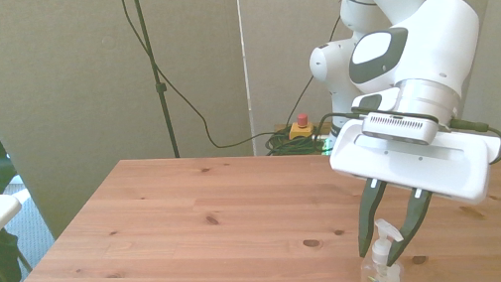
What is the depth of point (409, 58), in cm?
49.7
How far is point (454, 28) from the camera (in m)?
0.47
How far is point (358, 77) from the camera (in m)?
0.55
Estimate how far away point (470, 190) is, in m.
0.43
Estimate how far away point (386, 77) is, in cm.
52.9
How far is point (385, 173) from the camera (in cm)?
49.2
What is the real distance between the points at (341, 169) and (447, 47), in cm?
19.9
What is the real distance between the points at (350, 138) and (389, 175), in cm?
7.8
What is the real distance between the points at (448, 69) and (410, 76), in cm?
4.6
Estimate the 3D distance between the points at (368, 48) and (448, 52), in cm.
10.8
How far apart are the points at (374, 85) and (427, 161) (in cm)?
14.6
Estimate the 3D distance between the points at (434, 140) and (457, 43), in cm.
12.2
